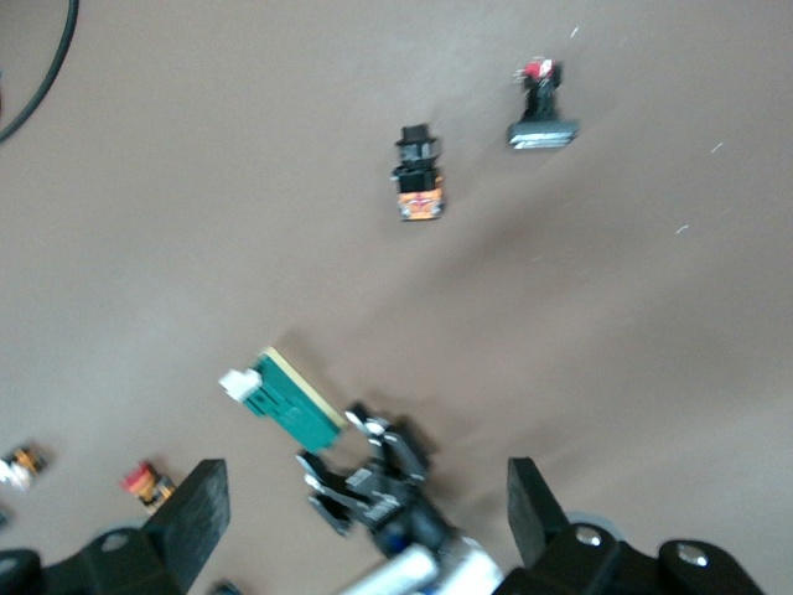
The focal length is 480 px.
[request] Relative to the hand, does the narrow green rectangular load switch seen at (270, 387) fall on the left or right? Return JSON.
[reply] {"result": "left"}
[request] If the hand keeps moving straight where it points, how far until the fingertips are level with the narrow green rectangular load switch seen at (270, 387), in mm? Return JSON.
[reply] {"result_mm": 312}
